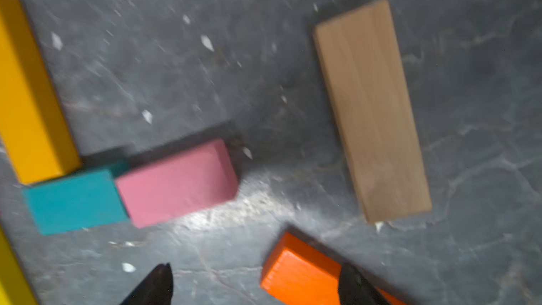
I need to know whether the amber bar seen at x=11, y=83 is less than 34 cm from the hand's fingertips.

Yes

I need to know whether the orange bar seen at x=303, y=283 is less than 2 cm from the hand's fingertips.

No

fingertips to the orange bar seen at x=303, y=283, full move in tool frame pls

Right by 2.2 cm, down by 3.6 cm and forward by 2.1 cm

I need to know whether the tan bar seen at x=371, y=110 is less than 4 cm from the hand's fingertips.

No

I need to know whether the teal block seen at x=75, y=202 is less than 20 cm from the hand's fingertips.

Yes

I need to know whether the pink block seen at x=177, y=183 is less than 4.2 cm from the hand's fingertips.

No

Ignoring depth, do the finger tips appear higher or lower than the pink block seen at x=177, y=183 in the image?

Lower

